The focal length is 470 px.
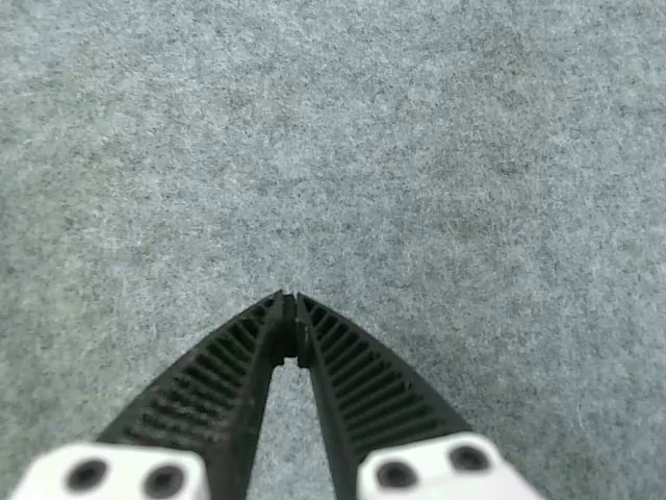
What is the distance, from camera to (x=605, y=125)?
0.603ft

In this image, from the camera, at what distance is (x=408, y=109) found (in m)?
0.18

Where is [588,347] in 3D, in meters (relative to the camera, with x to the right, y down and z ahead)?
(0.092, 0.036, 0.167)

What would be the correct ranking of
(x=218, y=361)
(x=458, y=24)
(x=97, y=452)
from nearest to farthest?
(x=97, y=452)
(x=218, y=361)
(x=458, y=24)

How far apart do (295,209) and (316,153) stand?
2.3 centimetres

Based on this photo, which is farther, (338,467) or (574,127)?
(574,127)

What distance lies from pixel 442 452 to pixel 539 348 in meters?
0.10

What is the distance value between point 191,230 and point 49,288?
52mm

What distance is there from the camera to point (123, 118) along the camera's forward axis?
17.8 cm

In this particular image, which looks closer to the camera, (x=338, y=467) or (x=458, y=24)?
(x=338, y=467)

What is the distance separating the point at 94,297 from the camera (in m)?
0.16

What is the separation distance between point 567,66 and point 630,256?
78mm

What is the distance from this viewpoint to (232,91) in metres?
0.18

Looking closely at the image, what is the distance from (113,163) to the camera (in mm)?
175

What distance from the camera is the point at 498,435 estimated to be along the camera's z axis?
0.523ft

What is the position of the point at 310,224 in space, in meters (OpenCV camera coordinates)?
(-0.006, -0.007, 0.173)

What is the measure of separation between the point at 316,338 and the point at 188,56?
5.04 inches

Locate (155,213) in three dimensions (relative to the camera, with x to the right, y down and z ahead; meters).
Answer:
(-0.062, -0.011, 0.172)

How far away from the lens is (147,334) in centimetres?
16.3

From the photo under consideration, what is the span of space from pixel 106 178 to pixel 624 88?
20.2cm

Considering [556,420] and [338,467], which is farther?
[556,420]

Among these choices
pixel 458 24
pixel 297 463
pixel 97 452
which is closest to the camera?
pixel 97 452

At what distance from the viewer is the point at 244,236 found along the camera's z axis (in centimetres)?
17.1
